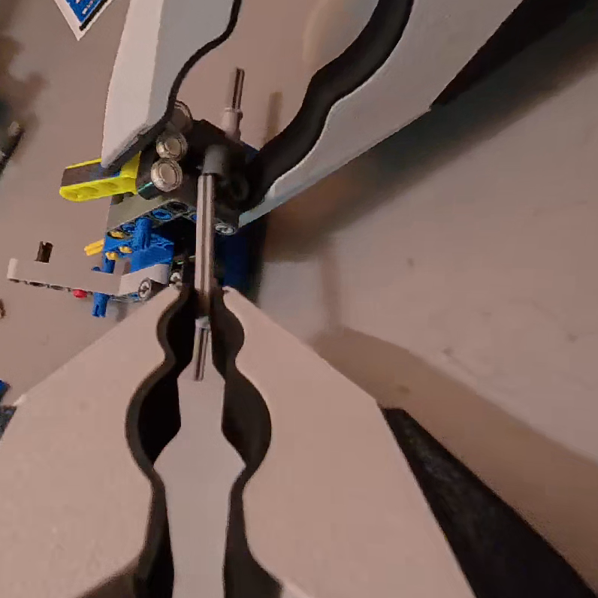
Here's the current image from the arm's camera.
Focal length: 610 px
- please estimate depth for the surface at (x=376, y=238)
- 184 mm.
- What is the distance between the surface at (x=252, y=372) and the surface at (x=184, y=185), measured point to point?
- 72 mm.
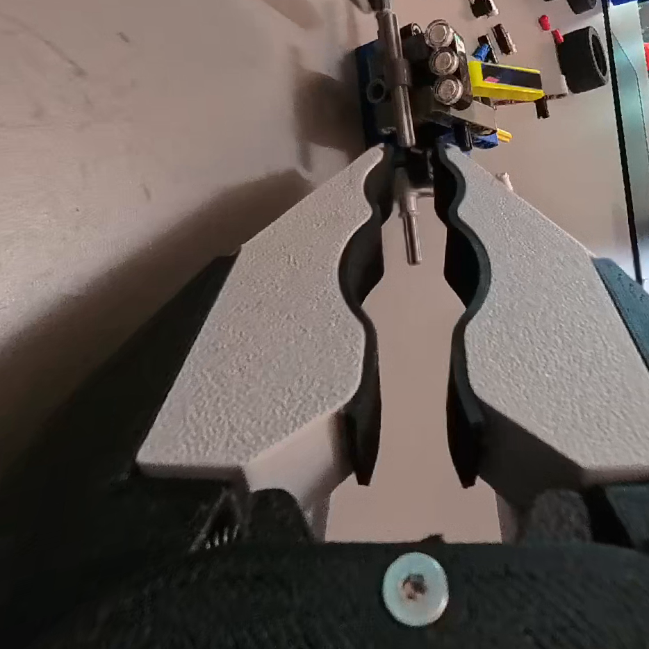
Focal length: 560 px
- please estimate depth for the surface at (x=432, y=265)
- 206 mm.
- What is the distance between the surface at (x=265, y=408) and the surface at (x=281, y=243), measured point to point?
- 33 mm.
